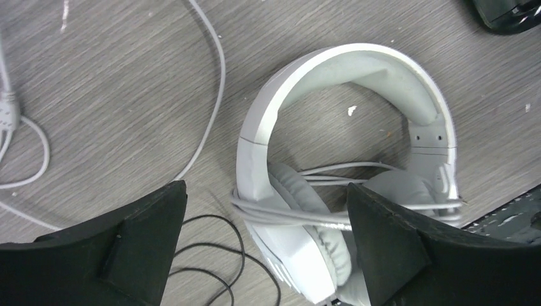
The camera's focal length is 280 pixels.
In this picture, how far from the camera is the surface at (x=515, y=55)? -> 255 millimetres
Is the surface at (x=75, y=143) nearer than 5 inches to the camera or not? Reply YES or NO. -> NO
